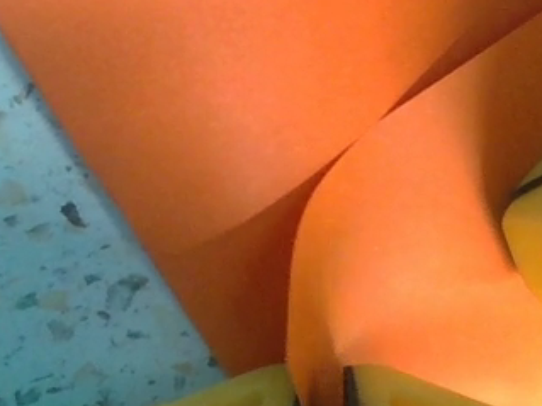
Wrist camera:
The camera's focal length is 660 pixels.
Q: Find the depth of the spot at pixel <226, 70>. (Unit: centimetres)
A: 8.5
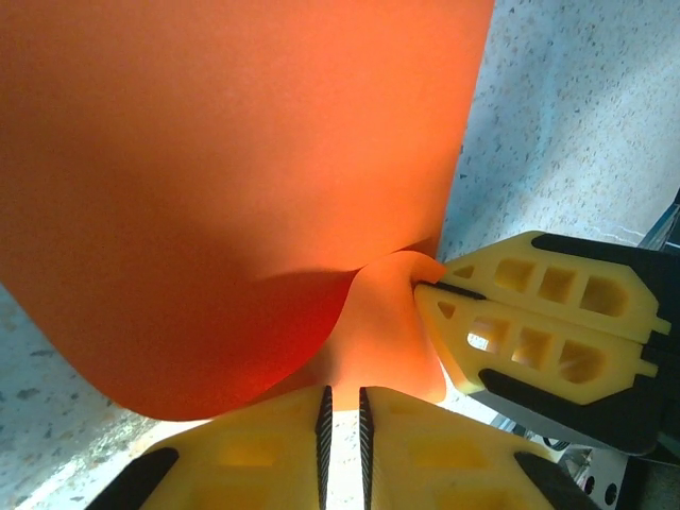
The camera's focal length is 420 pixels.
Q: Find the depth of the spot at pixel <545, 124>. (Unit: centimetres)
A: 16.3
